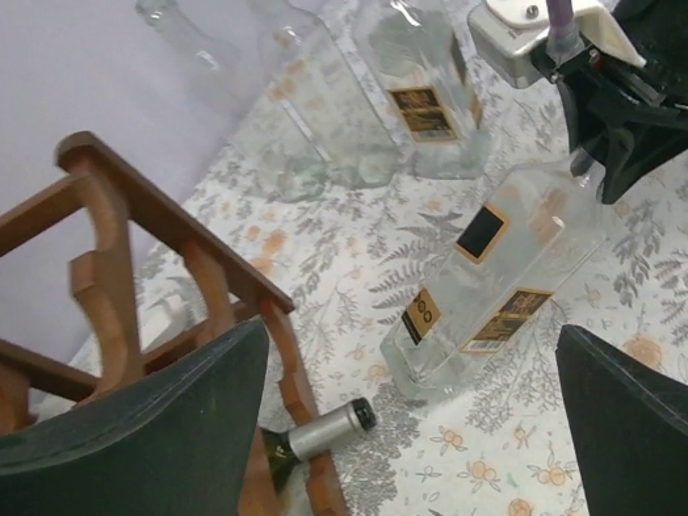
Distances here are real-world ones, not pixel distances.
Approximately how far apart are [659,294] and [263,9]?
0.399m

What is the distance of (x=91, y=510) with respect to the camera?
0.238ft

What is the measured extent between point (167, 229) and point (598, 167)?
32.7 centimetres

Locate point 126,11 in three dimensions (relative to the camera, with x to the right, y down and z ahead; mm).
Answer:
(-237, -273, 663)

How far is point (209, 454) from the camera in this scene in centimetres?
11.0

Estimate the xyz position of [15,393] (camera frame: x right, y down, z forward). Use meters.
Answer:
(-0.275, 0.115, 0.516)

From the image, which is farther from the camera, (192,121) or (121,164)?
(192,121)

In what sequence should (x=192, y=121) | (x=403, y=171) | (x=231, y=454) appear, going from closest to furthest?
(x=231, y=454) → (x=403, y=171) → (x=192, y=121)

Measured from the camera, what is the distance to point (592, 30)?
0.791 feet

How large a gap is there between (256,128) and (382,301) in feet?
0.728

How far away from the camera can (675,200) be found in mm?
460

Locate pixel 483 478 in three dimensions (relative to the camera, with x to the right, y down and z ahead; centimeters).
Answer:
(10.9, 17.2, 42.7)

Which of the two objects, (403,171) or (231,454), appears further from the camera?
(403,171)

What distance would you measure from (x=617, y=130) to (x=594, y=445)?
231 millimetres

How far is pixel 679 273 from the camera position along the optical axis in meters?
0.429

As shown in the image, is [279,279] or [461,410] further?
[279,279]

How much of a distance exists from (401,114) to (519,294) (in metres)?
0.219

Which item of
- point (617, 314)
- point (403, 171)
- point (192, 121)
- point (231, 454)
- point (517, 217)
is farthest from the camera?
point (192, 121)

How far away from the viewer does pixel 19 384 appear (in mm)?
526

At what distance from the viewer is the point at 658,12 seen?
26.4 cm

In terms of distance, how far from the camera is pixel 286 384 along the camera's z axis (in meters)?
0.510

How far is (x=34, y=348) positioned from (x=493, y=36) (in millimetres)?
639

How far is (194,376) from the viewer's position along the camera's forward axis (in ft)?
0.348
